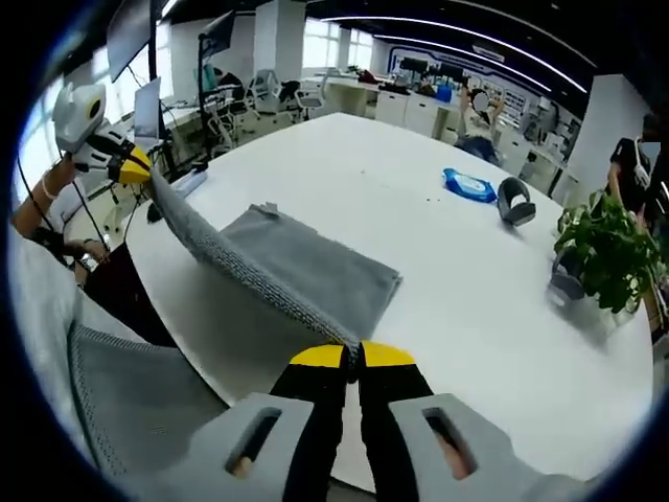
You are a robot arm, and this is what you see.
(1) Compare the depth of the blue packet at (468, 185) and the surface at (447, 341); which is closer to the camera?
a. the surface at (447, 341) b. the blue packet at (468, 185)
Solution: a
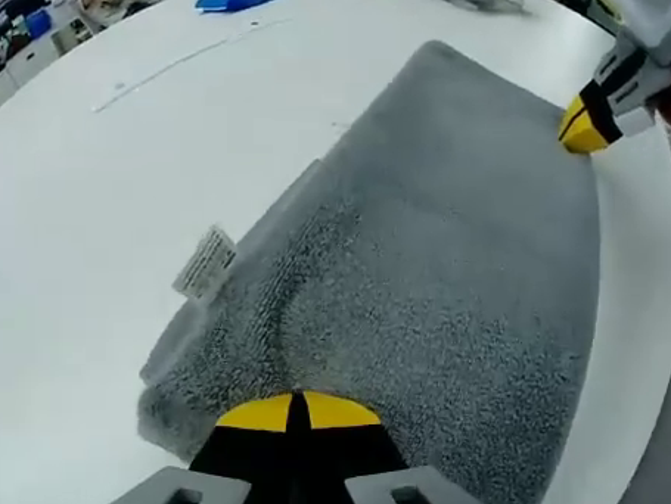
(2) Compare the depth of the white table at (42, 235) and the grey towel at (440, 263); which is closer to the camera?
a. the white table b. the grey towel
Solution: b
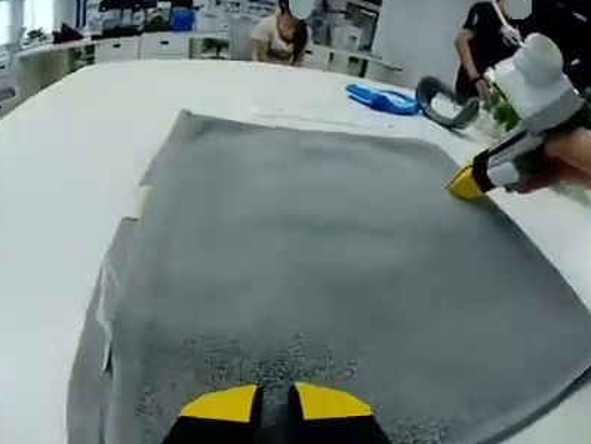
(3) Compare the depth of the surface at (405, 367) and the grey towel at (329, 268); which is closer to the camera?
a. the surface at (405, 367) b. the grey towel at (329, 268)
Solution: a
